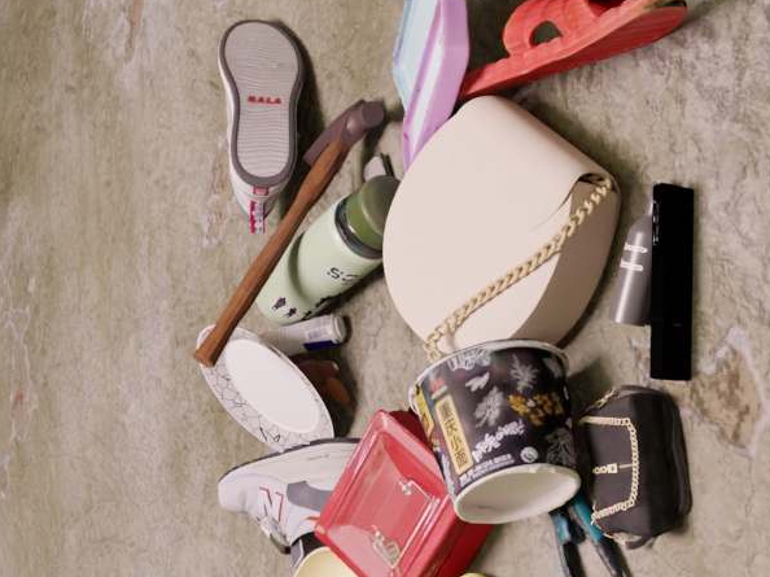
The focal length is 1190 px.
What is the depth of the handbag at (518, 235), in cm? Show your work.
Opposite edges: (494, 95), (494, 341)
Physical span across the view: about 21.4 cm
Apparent span = 341 - 95 = 246 px
Distance from the camera = focal length * physical span / apparent span = 1190 * 21.4 / 246 = 103.5 cm
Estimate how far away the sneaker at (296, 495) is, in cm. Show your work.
Opposite edges: (343, 437), (284, 552)
Physical span across the view: about 13.7 cm
Apparent span = sqrt((343 - 284)^2 + (552 - 437)^2) = 129 px
Distance from the camera = focal length * physical span / apparent span = 1190 * 13.7 / 129 = 126.4 cm
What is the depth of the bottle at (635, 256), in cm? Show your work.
Opposite edges: (652, 201), (637, 326)
Physical span across the view: about 10.0 cm
Apparent span = sqrt((652 - 637)^2 + (326 - 201)^2) = 126 px
Distance from the camera = focal length * physical span / apparent span = 1190 * 10.0 / 126 = 94.4 cm
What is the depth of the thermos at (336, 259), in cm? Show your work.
Opposite edges: (256, 299), (396, 189)
Physical span across the view: about 18.3 cm
Apparent span = sqrt((396 - 256)^2 + (299 - 189)^2) = 178 px
Distance from the camera = focal length * physical span / apparent span = 1190 * 18.3 / 178 = 122.3 cm
